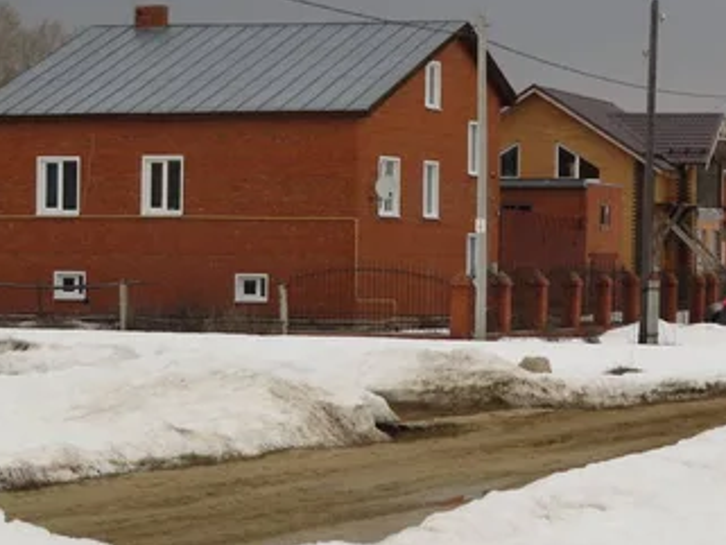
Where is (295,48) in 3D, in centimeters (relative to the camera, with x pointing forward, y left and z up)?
(4762, 176, 579)

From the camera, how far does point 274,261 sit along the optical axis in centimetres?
4363

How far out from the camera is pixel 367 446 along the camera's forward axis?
64.4 feet

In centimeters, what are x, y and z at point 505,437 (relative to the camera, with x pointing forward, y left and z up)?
(2034, -157, -183)

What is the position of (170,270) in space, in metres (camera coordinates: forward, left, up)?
(44.79, 4.62, 0.06)

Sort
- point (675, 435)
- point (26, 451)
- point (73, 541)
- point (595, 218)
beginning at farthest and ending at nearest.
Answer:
point (595, 218) → point (675, 435) → point (26, 451) → point (73, 541)

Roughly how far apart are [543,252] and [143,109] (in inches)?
520

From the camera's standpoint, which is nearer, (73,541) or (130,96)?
(73,541)

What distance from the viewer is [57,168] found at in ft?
152

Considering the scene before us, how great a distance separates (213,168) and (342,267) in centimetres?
436

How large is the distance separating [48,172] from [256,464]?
98.9ft

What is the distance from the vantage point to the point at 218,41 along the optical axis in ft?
161

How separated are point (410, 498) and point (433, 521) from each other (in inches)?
129

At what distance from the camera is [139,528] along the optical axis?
44.7 feet

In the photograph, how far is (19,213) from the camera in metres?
46.7

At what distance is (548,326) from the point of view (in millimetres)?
43779

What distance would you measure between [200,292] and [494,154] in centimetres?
1098

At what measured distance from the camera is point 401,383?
2429 cm

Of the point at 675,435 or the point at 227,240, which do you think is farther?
the point at 227,240

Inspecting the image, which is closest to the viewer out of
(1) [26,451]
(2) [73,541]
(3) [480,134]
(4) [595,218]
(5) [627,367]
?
(2) [73,541]

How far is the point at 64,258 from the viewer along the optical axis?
45903mm

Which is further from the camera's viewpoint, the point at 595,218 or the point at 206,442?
the point at 595,218

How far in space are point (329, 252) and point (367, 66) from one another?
17.1ft
